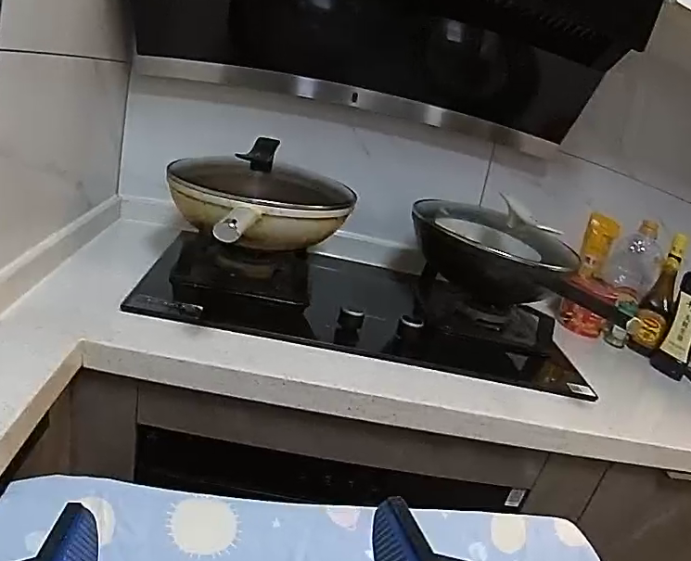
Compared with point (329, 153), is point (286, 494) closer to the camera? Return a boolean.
True
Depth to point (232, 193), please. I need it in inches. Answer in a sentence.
From the look of it, point (232, 193) is 34 inches from the camera.
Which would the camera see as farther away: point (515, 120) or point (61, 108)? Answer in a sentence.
Between point (61, 108) and point (515, 120), the one that lies farther from the camera is point (515, 120).
